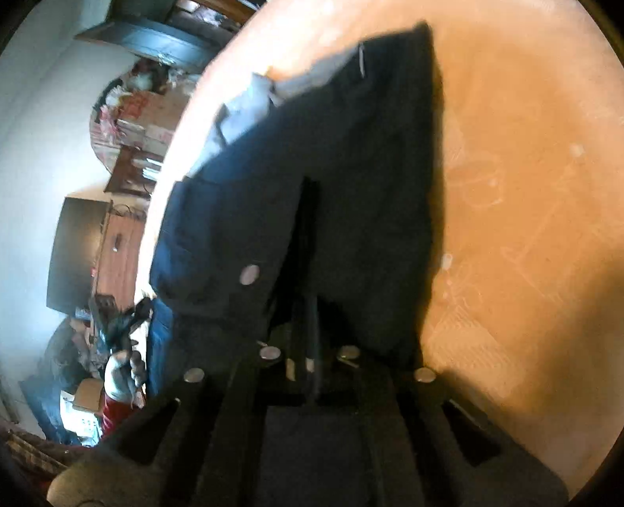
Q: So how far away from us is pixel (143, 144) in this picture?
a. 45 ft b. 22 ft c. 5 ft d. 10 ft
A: c
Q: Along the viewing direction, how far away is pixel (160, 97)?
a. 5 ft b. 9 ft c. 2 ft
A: a
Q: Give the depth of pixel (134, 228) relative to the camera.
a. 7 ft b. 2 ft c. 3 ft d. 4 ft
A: d
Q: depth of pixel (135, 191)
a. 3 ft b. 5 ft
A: b
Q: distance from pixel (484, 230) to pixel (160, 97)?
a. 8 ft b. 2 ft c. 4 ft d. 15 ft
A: a
